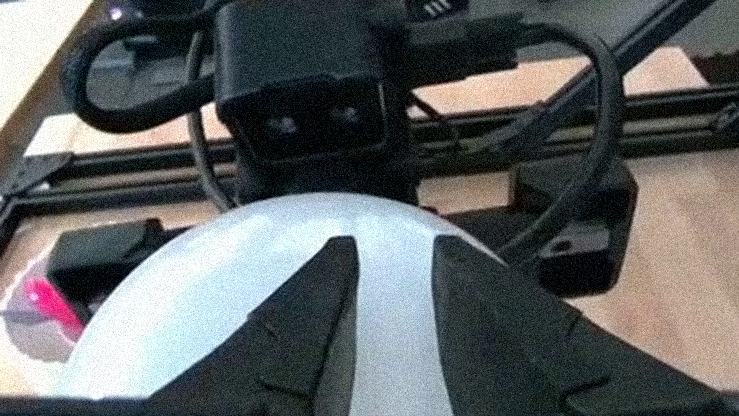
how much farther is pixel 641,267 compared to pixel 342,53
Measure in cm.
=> 29
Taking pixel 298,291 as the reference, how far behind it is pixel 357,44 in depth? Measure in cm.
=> 8
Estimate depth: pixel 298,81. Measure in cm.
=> 16
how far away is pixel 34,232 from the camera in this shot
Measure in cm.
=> 56
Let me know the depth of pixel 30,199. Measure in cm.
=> 56
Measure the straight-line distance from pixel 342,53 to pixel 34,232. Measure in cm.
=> 49
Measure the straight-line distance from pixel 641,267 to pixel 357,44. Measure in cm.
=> 36
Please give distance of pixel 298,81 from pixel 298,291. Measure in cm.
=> 9
